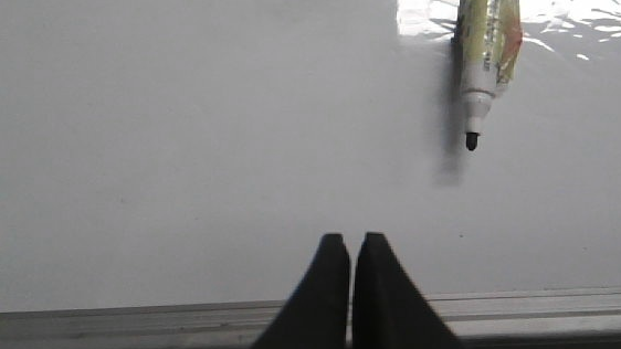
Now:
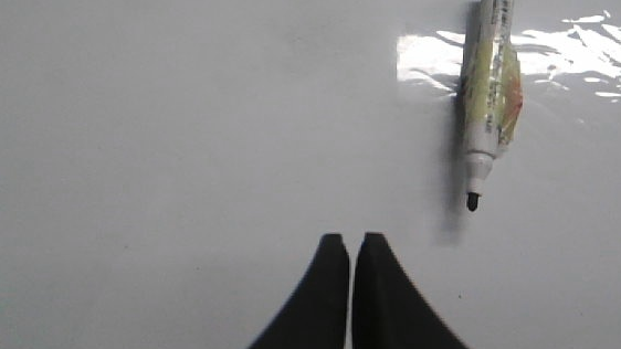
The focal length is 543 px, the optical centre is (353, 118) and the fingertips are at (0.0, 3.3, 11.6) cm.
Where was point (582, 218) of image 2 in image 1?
[585, 154]
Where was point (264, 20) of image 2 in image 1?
out of view
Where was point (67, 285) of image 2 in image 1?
[66, 241]
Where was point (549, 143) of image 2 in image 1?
[550, 80]
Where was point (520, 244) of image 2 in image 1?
[522, 182]
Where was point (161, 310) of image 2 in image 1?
[162, 262]
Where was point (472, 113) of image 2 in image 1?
[470, 52]
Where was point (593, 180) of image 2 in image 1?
[596, 116]
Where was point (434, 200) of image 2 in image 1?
[433, 142]
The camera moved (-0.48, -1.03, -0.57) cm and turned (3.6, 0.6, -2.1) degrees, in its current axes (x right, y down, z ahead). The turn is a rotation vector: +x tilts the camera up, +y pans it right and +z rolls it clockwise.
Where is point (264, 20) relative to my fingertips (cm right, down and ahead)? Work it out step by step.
Same point in image 1: out of view, so can't triangulate
Estimated depth ≈ 29.4 cm
Right of the camera = (x - centre x) · depth / focal length = (264 - 353) · 29.4 / 543 = -4.8 cm
Down from the camera = (y - centre y) · depth / focal length = (20 - 118) · 29.4 / 543 = -5.3 cm
From the fingertips = (right, down, depth) - fingertips = (-4.8, -5.3, 29.4) - (0.0, 3.3, 11.6) = (-4.8, -8.6, 17.8) cm
Would closing now pinch that exact spot? no
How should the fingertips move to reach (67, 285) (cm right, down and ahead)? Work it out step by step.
Same point in image 1: (66, 241)
Lens distortion: small
With the camera's turn undone = (66, 241) rotated by (-3.6, -0.6, 2.1) degrees = (49, 267)
Disparity in x = 49 - 67 = -18 px
Pixels from centre = 49 - 353 = -304 px
Depth = (focal length · move right - pixels from centre · move ahead) / disparity = (543 · (-0.48) - (-304) · (-0.57)) / (-18) = (-260.64 - 173.28) / (-18) = -433.92 / (-18) = 24.1 cm
Right of the camera ≈ -12.5 cm
Down from the camera ≈ 7.3 cm
From the fingertips = (right, down, depth) - fingertips = (-12.5, 7.3, 24.1) - (0.0, 3.3, 11.6) = (-12.5, 4.0, 12.5) cm
Would closing now pinch that exact spot? no
